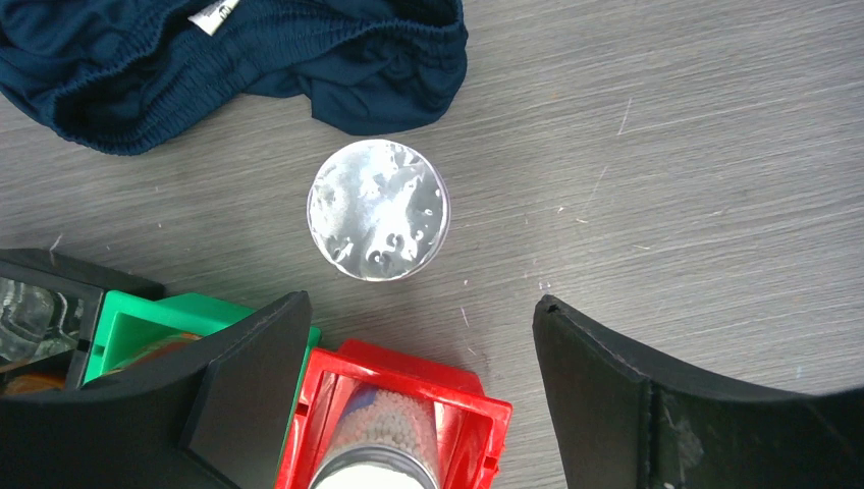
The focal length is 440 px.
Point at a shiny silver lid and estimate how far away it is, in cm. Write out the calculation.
Location: (379, 199)
Endpoints: (311, 188), (445, 233)
Apparent size = sqrt((445 - 311)**2 + (233 - 188)**2) = 141 px
Physical size ~ 5.6 cm
Distance = focal length * physical size / apparent size = 440 * 5.6 / 141 = 17.5 cm
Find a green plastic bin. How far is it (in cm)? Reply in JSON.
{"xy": [139, 321], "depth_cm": 26.8}
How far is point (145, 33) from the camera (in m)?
0.277
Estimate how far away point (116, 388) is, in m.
0.070
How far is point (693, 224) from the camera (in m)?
0.321
